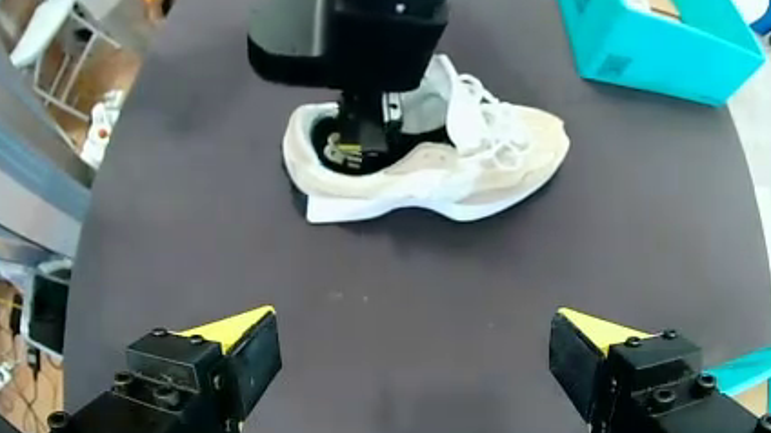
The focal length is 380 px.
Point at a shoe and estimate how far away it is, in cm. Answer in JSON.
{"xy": [493, 151], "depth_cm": 32.7}
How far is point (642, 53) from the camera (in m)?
0.427
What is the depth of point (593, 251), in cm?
39.0
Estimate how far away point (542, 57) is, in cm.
50.2
